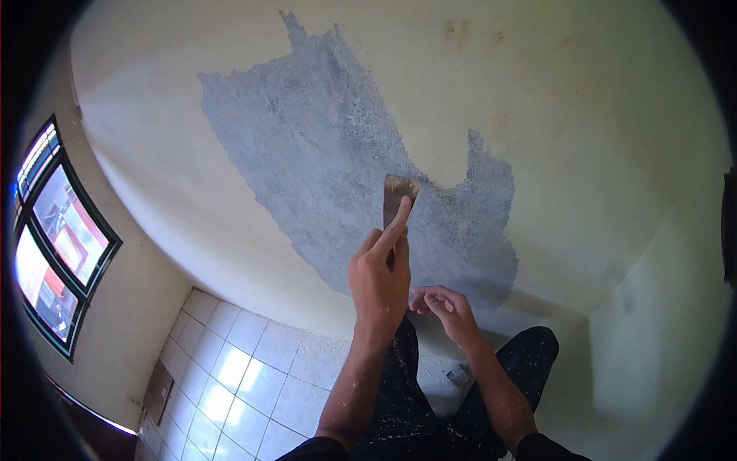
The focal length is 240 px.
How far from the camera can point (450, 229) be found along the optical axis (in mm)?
380

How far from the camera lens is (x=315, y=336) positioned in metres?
1.248

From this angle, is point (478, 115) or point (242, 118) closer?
point (478, 115)

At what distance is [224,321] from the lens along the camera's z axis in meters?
1.445

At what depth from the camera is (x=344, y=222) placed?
17.48 inches

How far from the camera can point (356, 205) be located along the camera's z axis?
403 mm

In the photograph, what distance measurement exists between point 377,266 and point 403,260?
0.138ft

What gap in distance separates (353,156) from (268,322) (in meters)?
1.442

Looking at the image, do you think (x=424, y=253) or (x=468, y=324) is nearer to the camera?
(x=468, y=324)

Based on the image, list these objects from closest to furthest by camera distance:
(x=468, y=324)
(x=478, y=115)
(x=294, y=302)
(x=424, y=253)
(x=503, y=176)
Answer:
1. (x=478, y=115)
2. (x=503, y=176)
3. (x=468, y=324)
4. (x=424, y=253)
5. (x=294, y=302)

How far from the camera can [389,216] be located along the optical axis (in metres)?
0.323

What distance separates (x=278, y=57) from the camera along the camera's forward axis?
0.232 metres

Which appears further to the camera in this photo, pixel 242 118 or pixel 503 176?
pixel 242 118

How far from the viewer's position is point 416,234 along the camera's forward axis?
1.347 ft

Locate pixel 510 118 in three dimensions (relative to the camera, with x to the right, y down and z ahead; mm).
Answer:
(154, -126, 219)

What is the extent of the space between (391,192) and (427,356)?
1030 millimetres

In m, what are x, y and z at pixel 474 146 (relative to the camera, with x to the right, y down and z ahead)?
(0.120, -0.101, 0.263)

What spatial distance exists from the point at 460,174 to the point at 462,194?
34mm

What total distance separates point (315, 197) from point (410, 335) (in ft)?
1.428

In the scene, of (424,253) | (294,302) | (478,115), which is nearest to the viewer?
(478,115)

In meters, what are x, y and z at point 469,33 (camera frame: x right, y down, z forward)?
(0.094, -0.198, 0.166)

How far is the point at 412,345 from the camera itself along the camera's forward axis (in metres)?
0.590

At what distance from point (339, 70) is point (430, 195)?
215 millimetres
